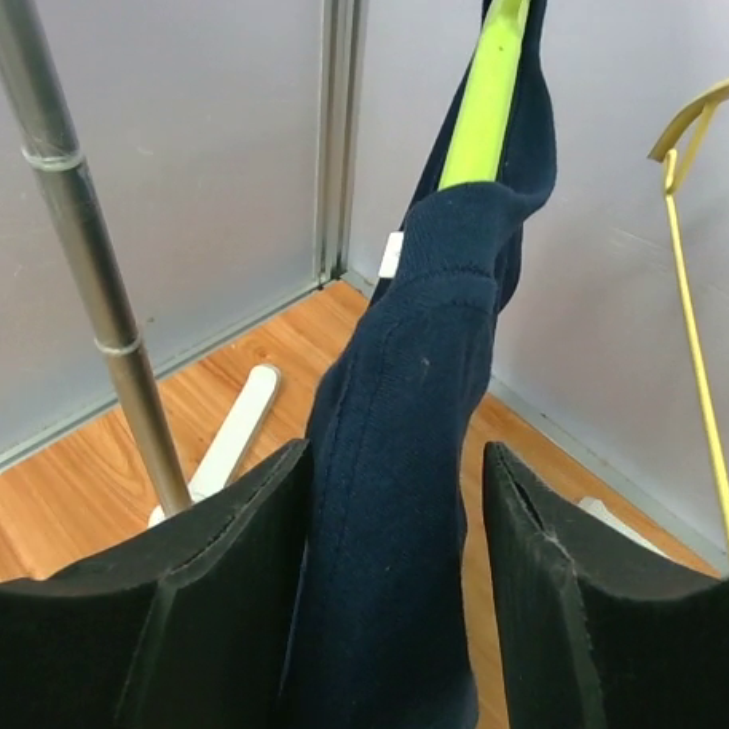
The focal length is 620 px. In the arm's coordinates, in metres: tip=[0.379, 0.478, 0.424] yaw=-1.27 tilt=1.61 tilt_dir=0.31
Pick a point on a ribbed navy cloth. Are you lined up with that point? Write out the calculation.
Ribbed navy cloth: pixel (380, 681)
Where the gripper would land, going straight down: (396, 457)
Error right in the picture ≈ -0.002 m
Error up in the picture ≈ -0.054 m
Picture right, in the arm's axes = (cos(yaw), sin(yaw)) = (cos(-1.27), sin(-1.27)) = (0.296, -0.955)
Picture up, in the arm's axes = (-sin(yaw), cos(yaw)) = (0.955, 0.296)
Move = error right · picture right + error up · picture up = -0.002 · (0.296, -0.955) + (-0.054) · (0.955, 0.296) = (-0.052, -0.014) m
Target = tip + move = (0.379, 0.478) + (-0.052, -0.014) = (0.327, 0.464) m
Length of the move = √((-0.052)² + (-0.014)²) = 0.054 m
Lined up (within 0.02 m)? 0.054 ≥ 0.02, so no
